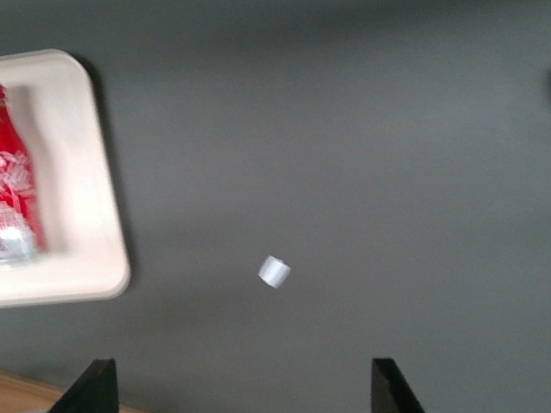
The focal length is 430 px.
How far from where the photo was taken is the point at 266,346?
48.7 centimetres

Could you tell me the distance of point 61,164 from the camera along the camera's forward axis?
461 mm

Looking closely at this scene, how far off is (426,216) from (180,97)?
28.5cm

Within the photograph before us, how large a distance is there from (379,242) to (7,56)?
0.438m

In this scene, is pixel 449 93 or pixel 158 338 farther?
pixel 158 338

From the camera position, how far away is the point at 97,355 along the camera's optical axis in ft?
1.638

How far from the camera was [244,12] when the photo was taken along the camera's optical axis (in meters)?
0.429

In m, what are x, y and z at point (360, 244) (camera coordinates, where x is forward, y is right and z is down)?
(0.464, 0.091, 0.040)

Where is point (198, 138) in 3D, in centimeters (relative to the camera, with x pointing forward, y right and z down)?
(45.4, -8.1, -7.1)

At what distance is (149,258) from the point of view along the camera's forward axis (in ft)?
1.562

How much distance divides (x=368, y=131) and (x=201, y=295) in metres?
0.252

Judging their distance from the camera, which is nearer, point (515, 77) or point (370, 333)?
point (515, 77)

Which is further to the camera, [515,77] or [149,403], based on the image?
[149,403]

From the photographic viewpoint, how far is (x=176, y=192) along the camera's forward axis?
0.464m

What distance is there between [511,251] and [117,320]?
44.0 centimetres

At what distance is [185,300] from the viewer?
0.482 m

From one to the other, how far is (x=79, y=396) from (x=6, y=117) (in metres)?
0.410

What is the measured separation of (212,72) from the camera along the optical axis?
17.40 inches

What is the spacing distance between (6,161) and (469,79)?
464mm

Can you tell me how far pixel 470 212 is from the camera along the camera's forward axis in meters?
0.452

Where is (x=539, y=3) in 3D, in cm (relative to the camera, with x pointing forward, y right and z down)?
(40.9, 24.5, -18.9)
